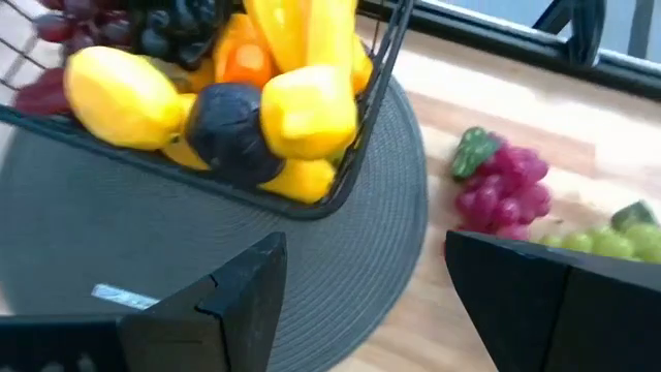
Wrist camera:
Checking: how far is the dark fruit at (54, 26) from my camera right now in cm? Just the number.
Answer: 22.0
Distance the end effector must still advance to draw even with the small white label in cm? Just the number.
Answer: 12.5
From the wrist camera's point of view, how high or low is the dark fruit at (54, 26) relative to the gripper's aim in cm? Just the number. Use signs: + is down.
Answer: -7.8
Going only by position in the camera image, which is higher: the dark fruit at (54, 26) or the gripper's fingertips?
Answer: the dark fruit at (54, 26)
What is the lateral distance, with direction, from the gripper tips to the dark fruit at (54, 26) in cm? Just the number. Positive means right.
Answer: -19.9
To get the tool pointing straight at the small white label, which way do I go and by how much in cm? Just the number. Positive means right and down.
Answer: (-19.7, 11.9)
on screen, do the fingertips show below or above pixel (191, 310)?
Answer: above
